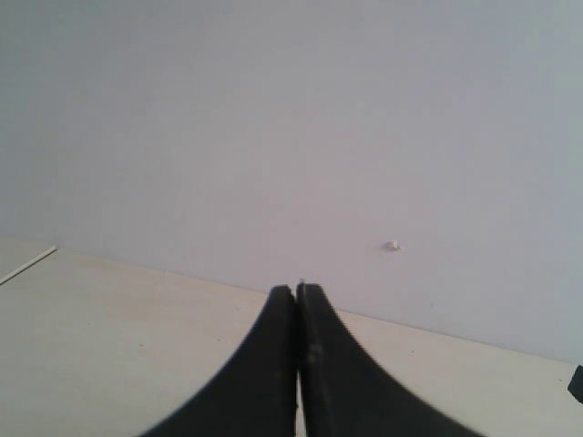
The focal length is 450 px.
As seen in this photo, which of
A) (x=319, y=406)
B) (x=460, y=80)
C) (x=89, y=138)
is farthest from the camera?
(x=89, y=138)

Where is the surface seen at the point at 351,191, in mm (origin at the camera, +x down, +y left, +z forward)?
(-9, -88, 642)

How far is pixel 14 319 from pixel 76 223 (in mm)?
199

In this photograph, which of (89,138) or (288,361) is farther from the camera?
(89,138)

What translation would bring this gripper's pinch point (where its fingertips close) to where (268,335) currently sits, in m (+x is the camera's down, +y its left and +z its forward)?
(-0.005, 0.006, -0.031)

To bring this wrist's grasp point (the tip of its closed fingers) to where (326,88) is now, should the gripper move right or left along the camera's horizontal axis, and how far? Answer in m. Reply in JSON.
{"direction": "right", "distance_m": 0.047}

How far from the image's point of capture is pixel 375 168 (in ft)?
2.049

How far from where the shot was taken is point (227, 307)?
677 mm

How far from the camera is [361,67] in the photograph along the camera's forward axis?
0.578 meters

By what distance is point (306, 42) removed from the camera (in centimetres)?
57.6

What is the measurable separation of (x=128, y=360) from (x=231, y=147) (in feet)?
1.003

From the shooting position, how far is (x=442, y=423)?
0.060 meters

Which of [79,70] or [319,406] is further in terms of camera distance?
[79,70]

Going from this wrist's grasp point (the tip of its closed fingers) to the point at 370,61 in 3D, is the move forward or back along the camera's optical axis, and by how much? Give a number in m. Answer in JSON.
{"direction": "forward", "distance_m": 0.454}

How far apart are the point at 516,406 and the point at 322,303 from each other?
587 millimetres

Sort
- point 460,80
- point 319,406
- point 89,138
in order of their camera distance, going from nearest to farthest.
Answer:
1. point 319,406
2. point 460,80
3. point 89,138

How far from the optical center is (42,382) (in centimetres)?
47.0

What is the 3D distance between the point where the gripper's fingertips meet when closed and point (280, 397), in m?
0.051

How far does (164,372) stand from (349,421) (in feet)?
1.663

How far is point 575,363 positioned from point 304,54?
618mm

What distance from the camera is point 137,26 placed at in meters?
0.599

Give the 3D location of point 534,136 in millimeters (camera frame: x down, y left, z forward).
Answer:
(-80, -313, 580)

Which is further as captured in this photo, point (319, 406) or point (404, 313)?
point (404, 313)

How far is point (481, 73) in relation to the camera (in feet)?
1.842

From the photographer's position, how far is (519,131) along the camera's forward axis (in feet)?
1.904

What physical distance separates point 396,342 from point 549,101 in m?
0.382

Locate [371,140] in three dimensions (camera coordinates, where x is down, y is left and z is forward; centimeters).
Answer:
(-7.8, -11.1, 61.1)
